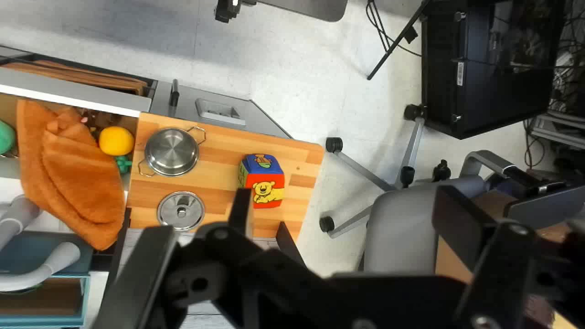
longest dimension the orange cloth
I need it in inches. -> 12.3 inches.
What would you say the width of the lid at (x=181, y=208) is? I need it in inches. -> 3.7 inches.
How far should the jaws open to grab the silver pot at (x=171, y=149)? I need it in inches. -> 3.8 inches.
